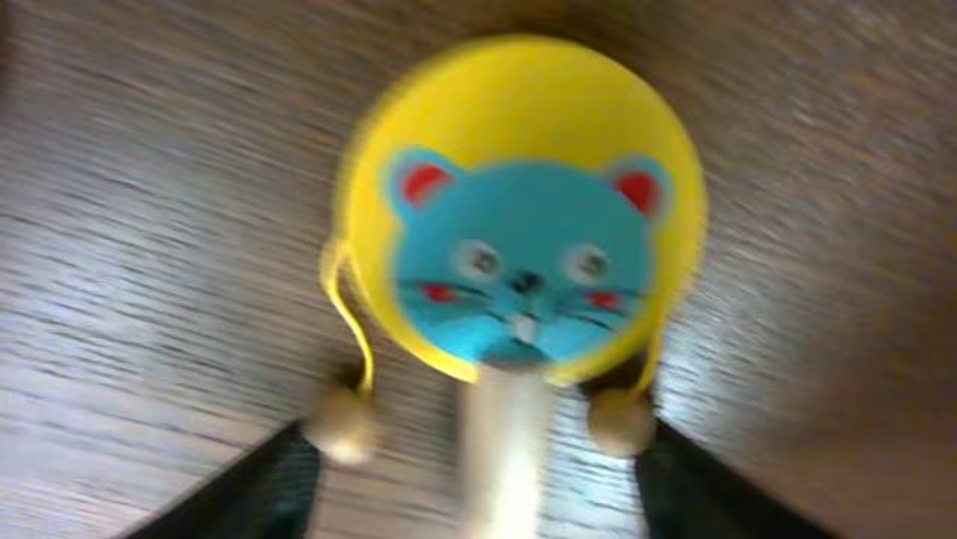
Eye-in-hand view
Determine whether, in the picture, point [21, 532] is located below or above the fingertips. Point [21, 532] appears below the fingertips in the picture.
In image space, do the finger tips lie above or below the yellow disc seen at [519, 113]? The finger tips appear below the yellow disc seen at [519, 113] in the camera image.
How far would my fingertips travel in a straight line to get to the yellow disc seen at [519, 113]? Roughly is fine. Distance is 6 cm.
